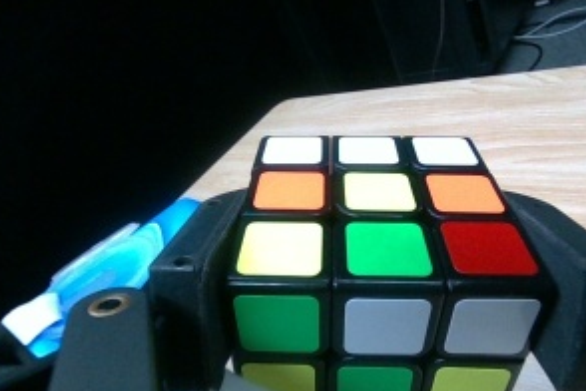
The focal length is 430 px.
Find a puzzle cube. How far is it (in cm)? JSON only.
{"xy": [383, 264], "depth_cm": 7.6}
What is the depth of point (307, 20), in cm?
148.6
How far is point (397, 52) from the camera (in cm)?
159.8
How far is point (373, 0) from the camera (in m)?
1.50
